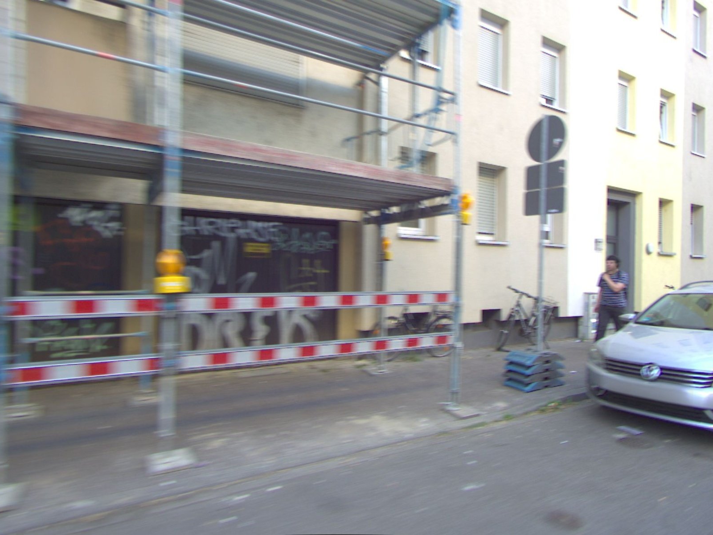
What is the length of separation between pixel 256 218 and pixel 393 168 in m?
2.40

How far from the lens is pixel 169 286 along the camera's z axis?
18.4 feet

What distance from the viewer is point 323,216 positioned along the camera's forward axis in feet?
22.1

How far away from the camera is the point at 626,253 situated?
37.1 ft

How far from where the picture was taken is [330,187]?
198 inches

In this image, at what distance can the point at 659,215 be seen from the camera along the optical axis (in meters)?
12.3

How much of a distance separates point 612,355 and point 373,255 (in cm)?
346

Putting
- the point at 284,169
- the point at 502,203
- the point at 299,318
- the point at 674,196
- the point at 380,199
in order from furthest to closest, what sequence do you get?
the point at 674,196, the point at 502,203, the point at 299,318, the point at 380,199, the point at 284,169

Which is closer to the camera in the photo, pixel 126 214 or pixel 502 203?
pixel 126 214

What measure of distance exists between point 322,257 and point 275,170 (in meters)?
2.67

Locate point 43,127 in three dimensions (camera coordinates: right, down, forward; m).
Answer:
(-2.26, -0.97, 3.10)

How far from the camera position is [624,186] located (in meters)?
11.0

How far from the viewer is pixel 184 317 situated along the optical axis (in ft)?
18.5

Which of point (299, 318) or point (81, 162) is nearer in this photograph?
point (81, 162)

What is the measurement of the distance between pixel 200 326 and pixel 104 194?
6.36 ft

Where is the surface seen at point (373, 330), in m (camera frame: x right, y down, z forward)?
(0.26, 0.94, 6.81)

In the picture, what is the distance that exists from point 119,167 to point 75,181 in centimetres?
99

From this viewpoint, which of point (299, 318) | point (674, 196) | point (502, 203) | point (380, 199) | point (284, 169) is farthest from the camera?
point (674, 196)

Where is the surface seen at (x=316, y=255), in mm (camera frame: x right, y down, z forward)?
(-616, -173, 6642)

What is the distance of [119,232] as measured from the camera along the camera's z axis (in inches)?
209

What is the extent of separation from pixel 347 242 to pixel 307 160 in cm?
135

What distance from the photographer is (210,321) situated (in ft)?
19.1
